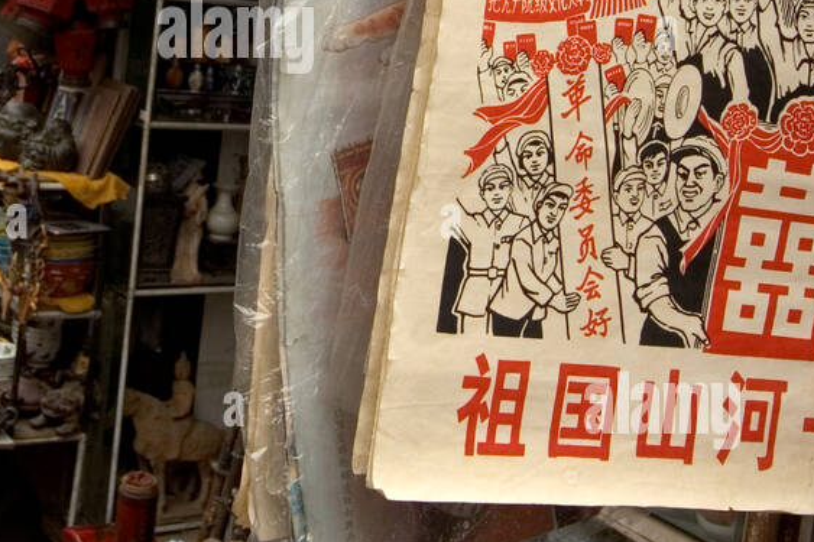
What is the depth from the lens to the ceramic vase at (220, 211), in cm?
480.5
